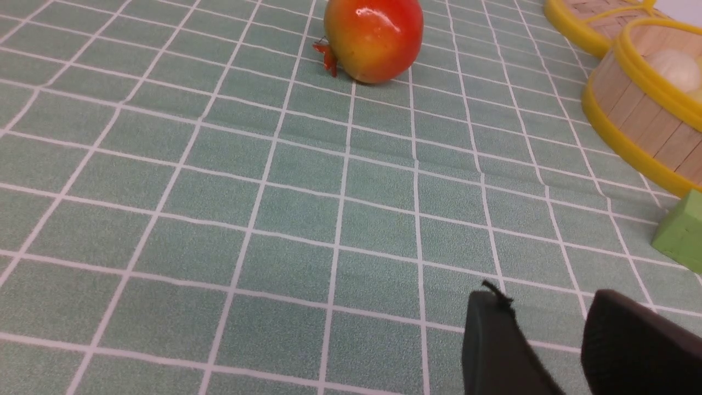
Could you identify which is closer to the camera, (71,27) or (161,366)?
(161,366)

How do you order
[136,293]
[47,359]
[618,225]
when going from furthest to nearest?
[618,225]
[136,293]
[47,359]

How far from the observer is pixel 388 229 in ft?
0.931

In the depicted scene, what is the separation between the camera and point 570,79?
494mm

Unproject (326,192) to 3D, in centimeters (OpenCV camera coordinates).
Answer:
(-1.7, -0.6, 29.3)

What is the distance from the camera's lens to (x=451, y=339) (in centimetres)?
24.0

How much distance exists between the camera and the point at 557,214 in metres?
0.331

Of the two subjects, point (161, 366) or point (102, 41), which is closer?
point (161, 366)

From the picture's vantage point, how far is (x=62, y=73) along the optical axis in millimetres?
315

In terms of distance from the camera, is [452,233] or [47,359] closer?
[47,359]

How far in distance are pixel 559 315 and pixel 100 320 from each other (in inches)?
8.84

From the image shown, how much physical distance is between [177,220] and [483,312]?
192mm

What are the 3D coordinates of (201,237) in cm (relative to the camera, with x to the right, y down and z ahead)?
(-7.6, 1.7, 24.9)

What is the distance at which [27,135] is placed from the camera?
27.0 centimetres

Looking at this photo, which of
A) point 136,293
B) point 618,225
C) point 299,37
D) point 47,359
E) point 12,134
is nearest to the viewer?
point 47,359

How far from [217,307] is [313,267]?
5.2 centimetres

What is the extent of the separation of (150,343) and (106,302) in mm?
28

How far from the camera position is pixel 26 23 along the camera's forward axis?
1.132 ft

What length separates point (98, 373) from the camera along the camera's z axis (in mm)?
191

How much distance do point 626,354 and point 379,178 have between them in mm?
222

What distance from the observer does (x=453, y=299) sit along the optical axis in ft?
0.849

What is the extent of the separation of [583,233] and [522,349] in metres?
0.265

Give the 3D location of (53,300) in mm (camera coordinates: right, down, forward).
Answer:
(-125, 41, 208)
